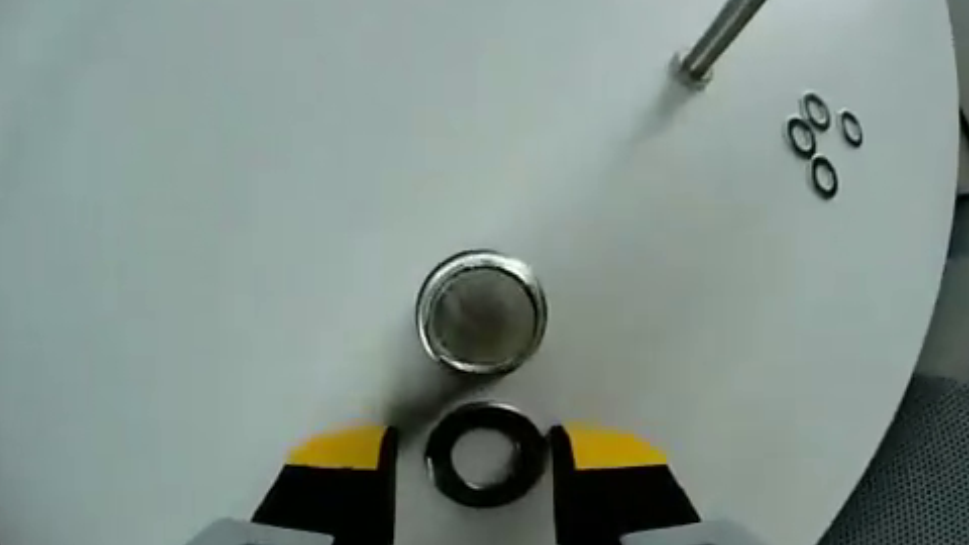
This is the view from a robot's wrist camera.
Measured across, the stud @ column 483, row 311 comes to 4.1cm.
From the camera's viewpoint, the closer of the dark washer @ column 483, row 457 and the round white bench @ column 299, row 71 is the dark washer.
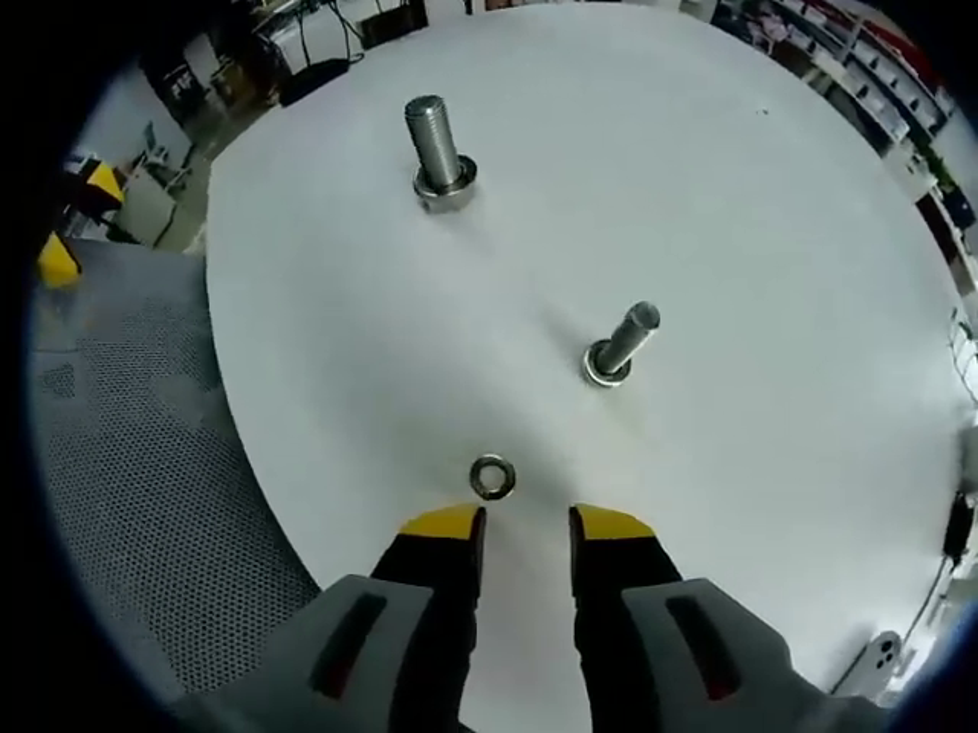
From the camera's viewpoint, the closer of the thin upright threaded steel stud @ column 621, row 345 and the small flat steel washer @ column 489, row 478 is the thin upright threaded steel stud.
